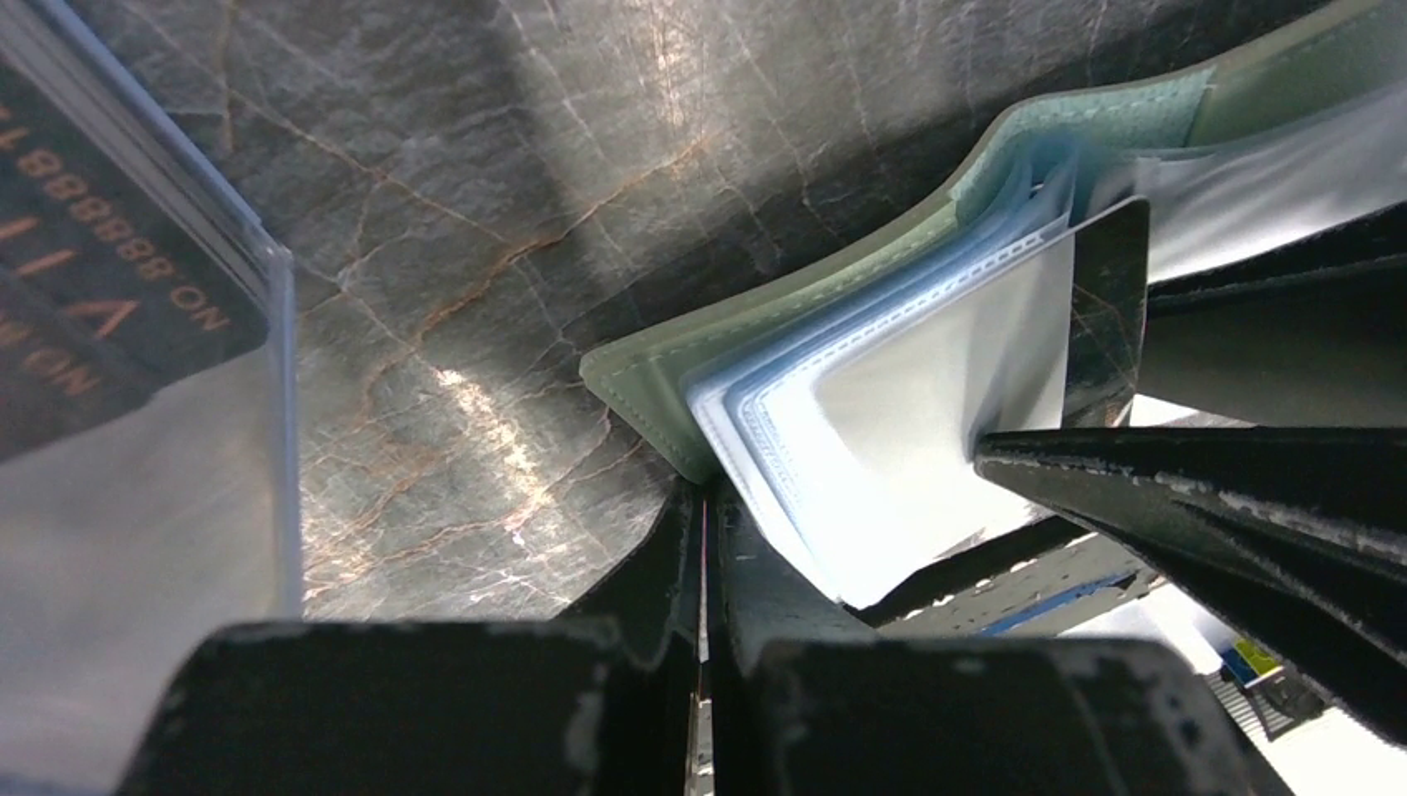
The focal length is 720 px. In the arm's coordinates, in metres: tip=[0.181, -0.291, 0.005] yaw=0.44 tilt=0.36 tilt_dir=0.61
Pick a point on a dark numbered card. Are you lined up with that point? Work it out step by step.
Dark numbered card: at (100, 299)
Spot straight below the gripper: (703, 484)
Gap right in the image ≈ -0.064 m
Gap up in the image ≈ 0.080 m
Image right, in the arm's axes = (cos(yaw), sin(yaw)) = (cos(0.44), sin(0.44)) = (0.905, 0.426)
Image up, in the arm's axes = (-sin(yaw), cos(yaw)) = (-0.426, 0.905)
Move = gap right × image right + gap up × image up = -0.064 × (0.905, 0.426) + 0.080 × (-0.426, 0.905) = (-0.092, 0.045) m
Goal = tip + move = (0.181, -0.291) + (-0.092, 0.045) = (0.089, -0.246) m
Length of the move = √((-0.092)² + 0.045²) = 0.102 m
Lined up (within 0.02 m)? 0.102 ≥ 0.02, so no
